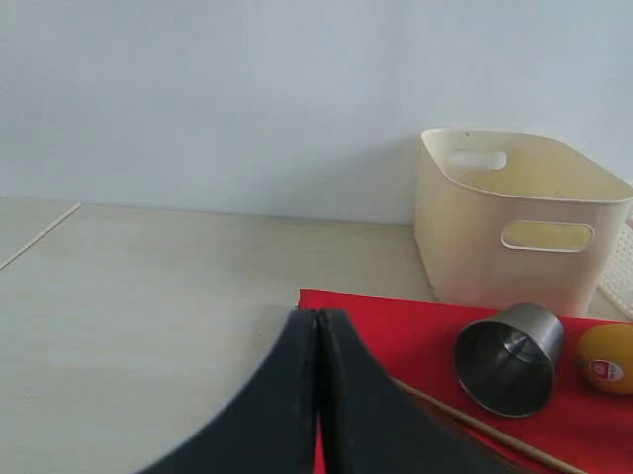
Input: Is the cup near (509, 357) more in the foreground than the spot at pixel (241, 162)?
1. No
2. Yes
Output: 2.
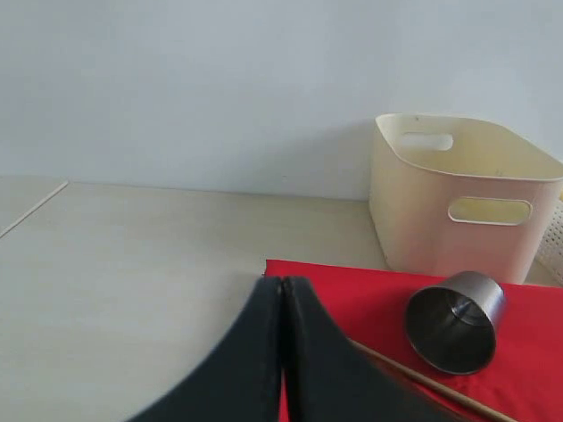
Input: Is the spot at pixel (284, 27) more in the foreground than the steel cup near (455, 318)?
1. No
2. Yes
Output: 1.
